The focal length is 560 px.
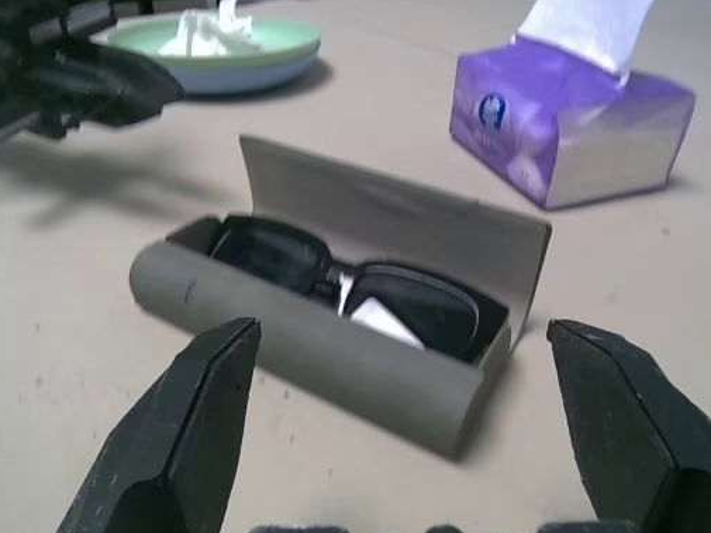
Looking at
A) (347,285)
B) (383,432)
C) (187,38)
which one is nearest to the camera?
(383,432)

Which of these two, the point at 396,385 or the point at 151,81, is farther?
the point at 151,81

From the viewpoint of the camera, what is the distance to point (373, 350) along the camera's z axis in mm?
190

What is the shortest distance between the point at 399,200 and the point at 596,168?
15.0cm

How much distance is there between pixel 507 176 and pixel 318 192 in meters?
0.142

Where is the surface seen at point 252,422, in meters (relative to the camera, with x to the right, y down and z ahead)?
(-0.037, 0.056, 0.197)

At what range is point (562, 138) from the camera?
1.022ft

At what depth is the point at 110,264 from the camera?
26.9 centimetres

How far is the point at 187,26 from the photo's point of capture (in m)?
0.472

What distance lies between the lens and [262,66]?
1.492ft

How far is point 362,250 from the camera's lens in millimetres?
278

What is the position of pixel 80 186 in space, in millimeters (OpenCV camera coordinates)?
(-164, -48, 331)

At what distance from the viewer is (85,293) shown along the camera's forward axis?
24.9 centimetres

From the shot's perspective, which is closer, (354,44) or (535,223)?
(535,223)

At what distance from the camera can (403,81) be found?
529 mm

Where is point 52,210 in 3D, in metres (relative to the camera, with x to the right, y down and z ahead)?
(-0.167, -0.031, 0.306)

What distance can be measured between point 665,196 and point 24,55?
1.236ft

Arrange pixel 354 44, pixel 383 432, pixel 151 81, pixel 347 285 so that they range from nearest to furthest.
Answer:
pixel 383 432, pixel 347 285, pixel 151 81, pixel 354 44

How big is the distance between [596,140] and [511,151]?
0.048 m

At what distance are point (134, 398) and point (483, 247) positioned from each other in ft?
0.497

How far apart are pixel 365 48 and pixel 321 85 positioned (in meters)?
0.140

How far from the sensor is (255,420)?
0.197m

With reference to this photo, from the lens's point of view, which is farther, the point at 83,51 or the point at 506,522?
the point at 83,51
